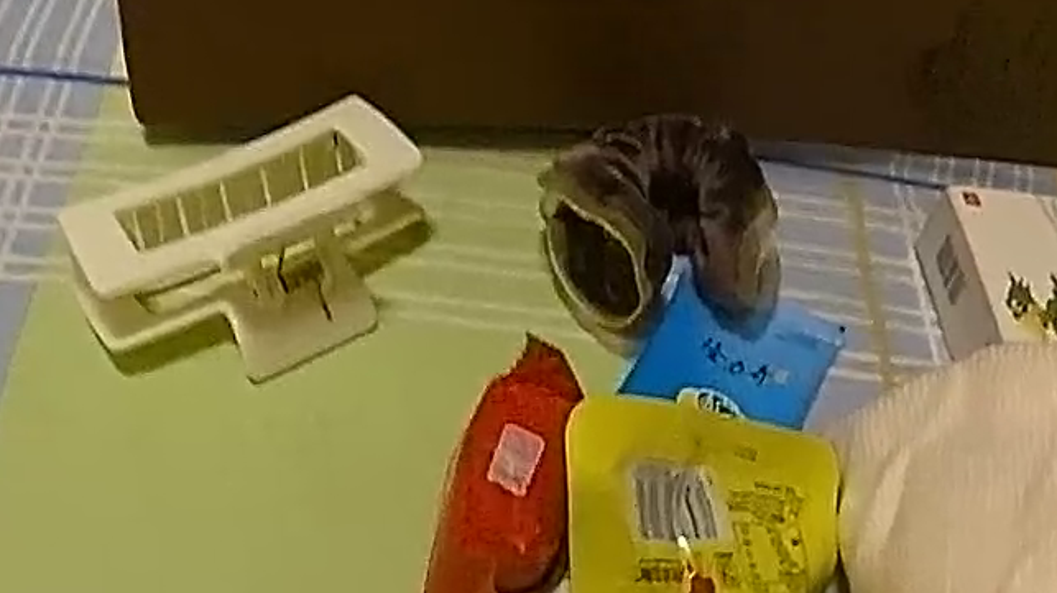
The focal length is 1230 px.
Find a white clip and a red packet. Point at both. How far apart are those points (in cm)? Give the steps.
White clip: at (240, 240), depth ≈ 26.8 cm
Red packet: at (500, 503), depth ≈ 22.6 cm
Difference in the image plane ≈ 7.6 cm
Depth difference = 26.8 - 22.6 = 4.2 cm
Total distance = sqrt(difference in the image plane^2 + depth difference^2) = sqrt(7.6^2 + 4.2^2) = 8.7 cm
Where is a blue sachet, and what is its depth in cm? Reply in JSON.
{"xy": [730, 363], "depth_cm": 29.1}
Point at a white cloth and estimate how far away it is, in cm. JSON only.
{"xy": [1034, 536], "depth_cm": 20.6}
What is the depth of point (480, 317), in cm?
30.1
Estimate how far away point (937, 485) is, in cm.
23.2
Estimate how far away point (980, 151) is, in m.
0.33
